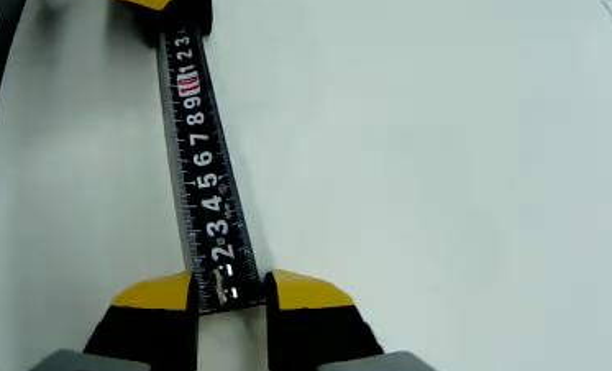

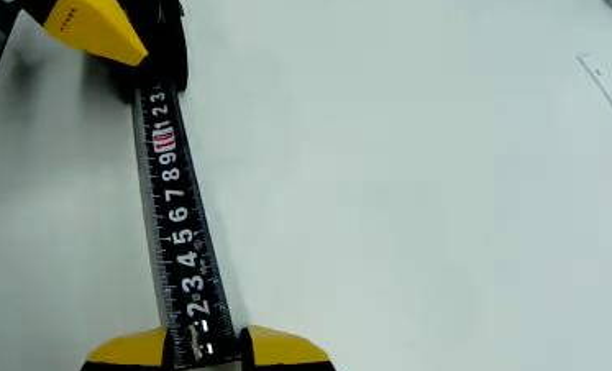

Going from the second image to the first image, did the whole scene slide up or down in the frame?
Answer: up
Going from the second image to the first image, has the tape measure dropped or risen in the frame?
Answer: risen
